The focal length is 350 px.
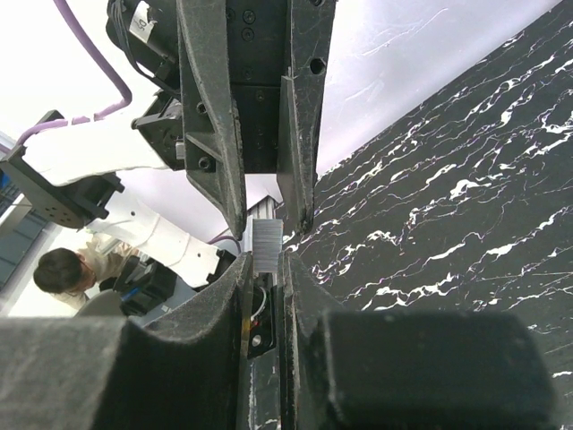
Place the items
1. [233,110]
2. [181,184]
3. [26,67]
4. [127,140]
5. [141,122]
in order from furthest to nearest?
[181,184]
[26,67]
[127,140]
[141,122]
[233,110]

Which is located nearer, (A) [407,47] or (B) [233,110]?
(B) [233,110]

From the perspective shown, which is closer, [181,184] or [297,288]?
[297,288]

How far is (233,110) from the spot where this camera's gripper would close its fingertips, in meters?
0.06

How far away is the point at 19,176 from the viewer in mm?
395

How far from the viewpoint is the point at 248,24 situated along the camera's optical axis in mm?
166

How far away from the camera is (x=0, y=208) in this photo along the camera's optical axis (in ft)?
2.51

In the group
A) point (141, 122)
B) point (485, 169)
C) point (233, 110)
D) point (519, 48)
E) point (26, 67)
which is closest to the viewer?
point (233, 110)

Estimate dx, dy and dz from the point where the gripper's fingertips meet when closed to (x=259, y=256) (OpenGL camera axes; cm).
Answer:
(-0.4, 0.0, -0.1)

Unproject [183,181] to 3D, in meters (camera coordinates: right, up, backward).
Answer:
(-0.252, 0.089, -0.853)

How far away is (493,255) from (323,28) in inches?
15.13

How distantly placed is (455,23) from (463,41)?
4.0cm

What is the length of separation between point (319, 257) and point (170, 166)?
37.4cm

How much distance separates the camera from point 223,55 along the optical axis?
15.5 cm

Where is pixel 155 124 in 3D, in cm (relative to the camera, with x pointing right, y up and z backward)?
(-11.3, 8.1, -30.1)

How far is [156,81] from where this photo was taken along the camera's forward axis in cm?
26.8

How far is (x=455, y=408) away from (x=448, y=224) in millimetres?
523

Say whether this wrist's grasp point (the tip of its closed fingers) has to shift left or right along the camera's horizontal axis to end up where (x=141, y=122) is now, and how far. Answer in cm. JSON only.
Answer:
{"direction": "left", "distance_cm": 12.1}

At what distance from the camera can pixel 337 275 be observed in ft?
1.93

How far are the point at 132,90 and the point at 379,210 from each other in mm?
506

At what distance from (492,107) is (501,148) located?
98 mm

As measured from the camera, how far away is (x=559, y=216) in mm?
410

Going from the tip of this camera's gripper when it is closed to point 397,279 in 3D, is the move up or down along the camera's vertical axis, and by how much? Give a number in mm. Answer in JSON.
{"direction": "down", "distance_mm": 72}

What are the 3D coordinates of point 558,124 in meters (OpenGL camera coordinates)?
(0.373, 0.128, -0.479)

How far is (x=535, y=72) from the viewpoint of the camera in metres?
0.56

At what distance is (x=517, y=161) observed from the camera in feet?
1.60

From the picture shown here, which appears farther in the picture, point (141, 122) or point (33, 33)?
point (33, 33)
